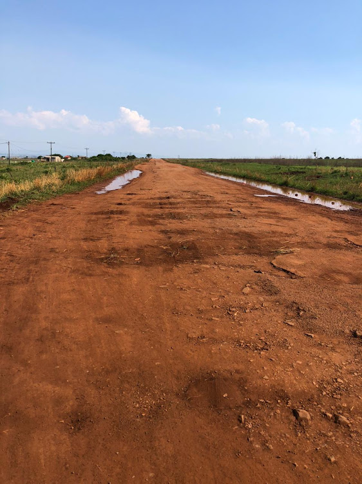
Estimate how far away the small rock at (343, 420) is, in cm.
243.8
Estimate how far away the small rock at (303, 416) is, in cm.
247.1
